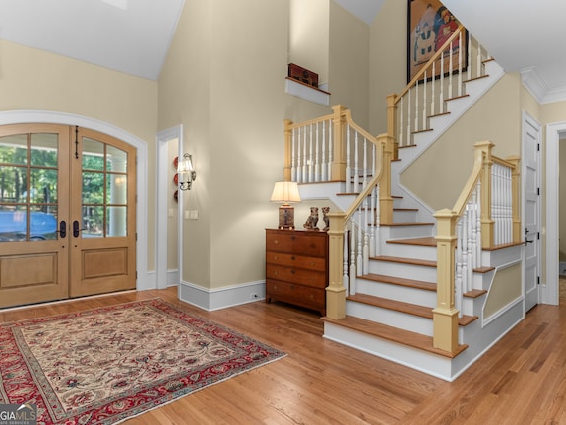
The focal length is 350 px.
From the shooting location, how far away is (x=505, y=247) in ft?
11.3

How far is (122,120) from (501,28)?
189 inches

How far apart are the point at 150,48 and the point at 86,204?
2.39 m

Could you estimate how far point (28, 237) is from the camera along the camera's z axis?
4451 millimetres

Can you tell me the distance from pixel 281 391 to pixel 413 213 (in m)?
3.37

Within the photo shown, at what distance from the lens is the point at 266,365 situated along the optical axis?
2.76m

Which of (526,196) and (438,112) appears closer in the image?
(526,196)

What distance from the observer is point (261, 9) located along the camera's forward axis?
4830 millimetres

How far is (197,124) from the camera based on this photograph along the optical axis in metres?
4.56

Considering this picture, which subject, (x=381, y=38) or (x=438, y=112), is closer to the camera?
(x=438, y=112)

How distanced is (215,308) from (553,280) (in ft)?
14.6

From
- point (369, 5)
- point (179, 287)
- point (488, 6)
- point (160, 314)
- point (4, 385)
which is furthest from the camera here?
point (369, 5)

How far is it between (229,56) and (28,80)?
2.48 m

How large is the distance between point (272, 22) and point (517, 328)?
491cm

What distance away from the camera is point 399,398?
2269 millimetres

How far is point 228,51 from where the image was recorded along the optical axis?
177 inches

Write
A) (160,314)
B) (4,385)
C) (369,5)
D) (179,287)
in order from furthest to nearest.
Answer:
(369,5), (179,287), (160,314), (4,385)

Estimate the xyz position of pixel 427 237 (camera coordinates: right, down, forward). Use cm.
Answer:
(187, 32, 447)

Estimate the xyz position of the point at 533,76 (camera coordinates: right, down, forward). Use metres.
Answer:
(2.93, -1.59, 4.00)

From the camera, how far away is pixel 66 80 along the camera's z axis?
4646 millimetres

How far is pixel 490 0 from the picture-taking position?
112 inches

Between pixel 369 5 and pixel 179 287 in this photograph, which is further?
pixel 369 5

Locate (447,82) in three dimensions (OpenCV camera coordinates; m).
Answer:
(2.45, -1.94, 5.13)
